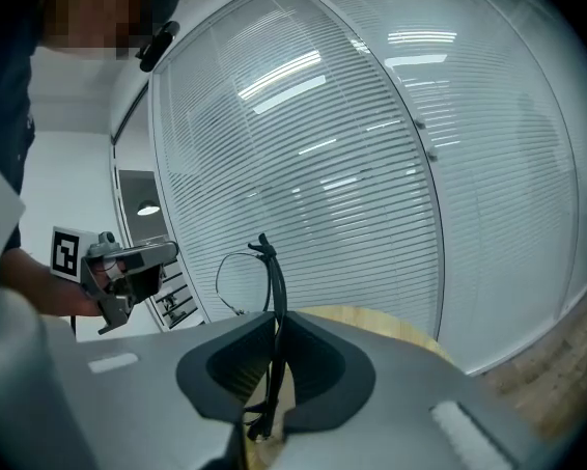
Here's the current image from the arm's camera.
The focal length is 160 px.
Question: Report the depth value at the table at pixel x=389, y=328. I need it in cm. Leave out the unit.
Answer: 33.6

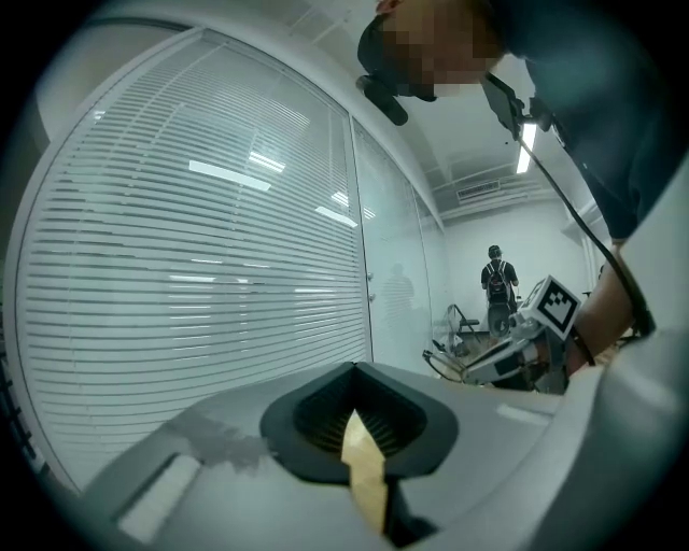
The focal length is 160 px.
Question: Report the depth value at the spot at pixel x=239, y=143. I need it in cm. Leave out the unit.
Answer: 38.2

